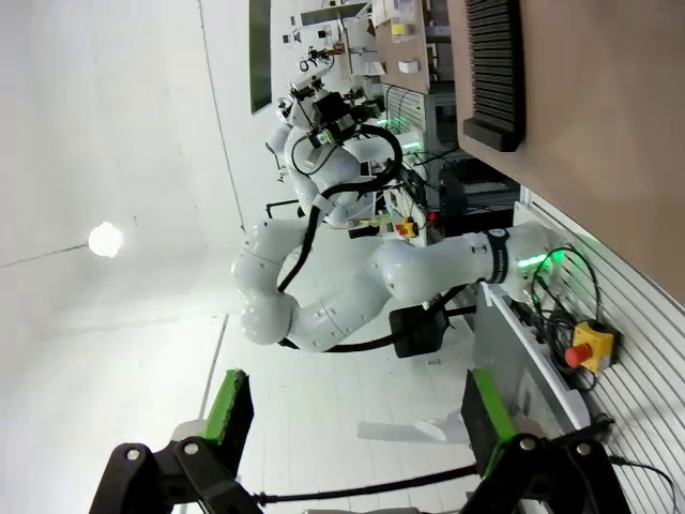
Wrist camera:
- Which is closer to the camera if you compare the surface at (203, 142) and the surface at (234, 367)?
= surface at (234, 367)
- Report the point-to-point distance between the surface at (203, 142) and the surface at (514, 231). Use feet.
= 15.5
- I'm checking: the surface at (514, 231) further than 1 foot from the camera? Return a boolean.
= True
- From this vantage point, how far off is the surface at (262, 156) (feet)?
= 16.1
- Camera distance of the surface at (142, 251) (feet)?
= 17.5
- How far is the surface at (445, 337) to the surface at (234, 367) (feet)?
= 6.6
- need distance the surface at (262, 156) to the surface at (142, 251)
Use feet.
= 7.8
